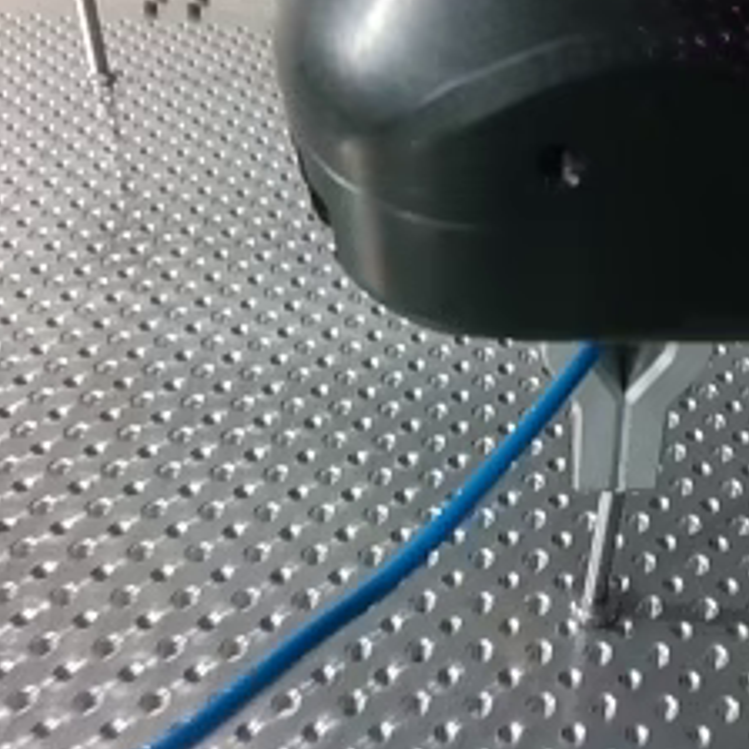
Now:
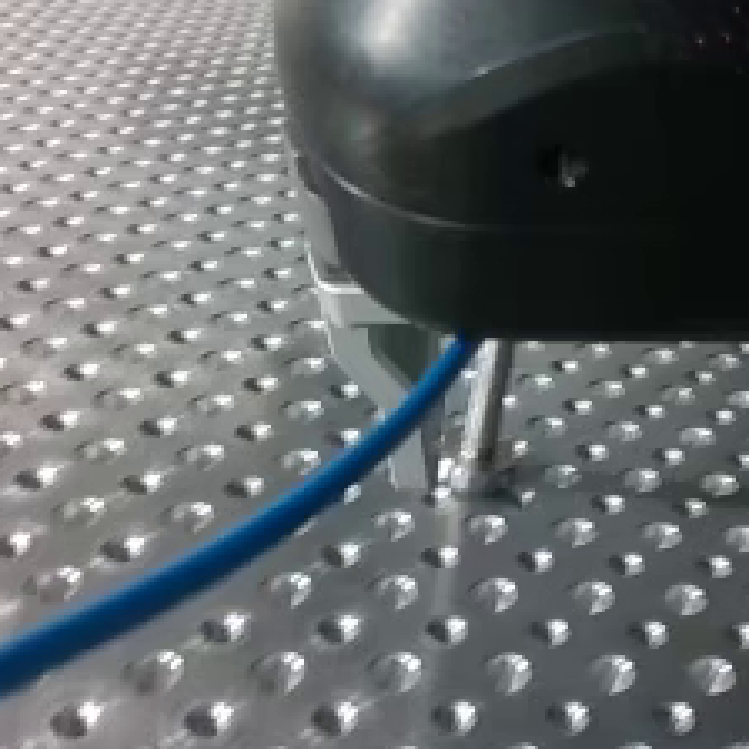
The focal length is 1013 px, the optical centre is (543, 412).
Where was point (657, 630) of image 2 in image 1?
[703, 729]
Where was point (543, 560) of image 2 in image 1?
[635, 675]
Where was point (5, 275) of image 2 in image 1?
[288, 448]
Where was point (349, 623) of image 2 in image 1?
[516, 726]
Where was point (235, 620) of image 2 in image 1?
[451, 723]
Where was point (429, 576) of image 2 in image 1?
[563, 691]
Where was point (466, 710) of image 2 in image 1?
out of view
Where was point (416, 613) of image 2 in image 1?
[554, 718]
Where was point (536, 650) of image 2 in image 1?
[626, 745]
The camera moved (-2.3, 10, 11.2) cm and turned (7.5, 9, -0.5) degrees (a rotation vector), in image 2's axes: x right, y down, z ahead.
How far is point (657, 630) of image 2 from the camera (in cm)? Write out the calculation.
Match in image 1: (703, 729)
Lens distortion: small
With the camera's turn undone = (703, 729) rotated by (-7.5, -9, 0.5) degrees = (543, 878)
Shift in y = 878 - 630 = 248 px
Pixels from centre = 878 - 412 = 466 px
Depth = (focal length × move down - pixels from centre × move ahead) / shift = (1013 × 10 - 466 × 11.2) / 248 = (10130 - 5219.2) / 248 = 4910.8 / 248 = 19.8 cm
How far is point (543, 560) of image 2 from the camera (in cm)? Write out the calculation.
Match in image 1: (635, 675)
Lens distortion: small
With the camera's turn undone = (635, 675) rotated by (-7.5, -9, 0.5) degrees = (473, 822)
Shift in y = 822 - 560 = 262 px
Pixels from centre = 822 - 412 = 410 px
Depth = (focal length × move down - pixels from centre × move ahead) / shift = (1013 × 10 - 410 × 11.2) / 262 = (10130 - 4592) / 262 = 5538 / 262 = 21.1 cm
